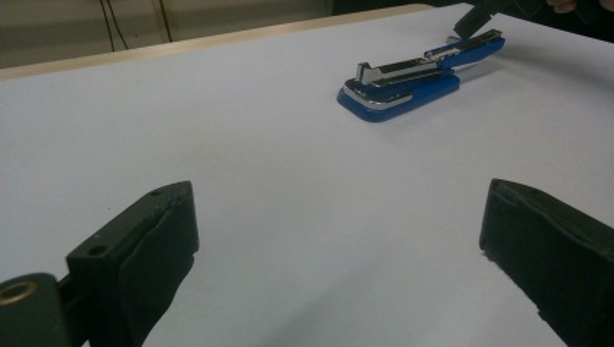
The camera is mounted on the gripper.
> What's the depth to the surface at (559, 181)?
231 mm
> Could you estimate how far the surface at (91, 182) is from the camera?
209 mm
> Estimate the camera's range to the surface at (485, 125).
284 mm
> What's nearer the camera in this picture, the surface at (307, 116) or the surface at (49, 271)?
the surface at (49, 271)
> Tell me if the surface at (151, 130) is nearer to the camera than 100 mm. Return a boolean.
false
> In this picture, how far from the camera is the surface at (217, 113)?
278 mm
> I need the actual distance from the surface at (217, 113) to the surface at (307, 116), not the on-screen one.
79 mm
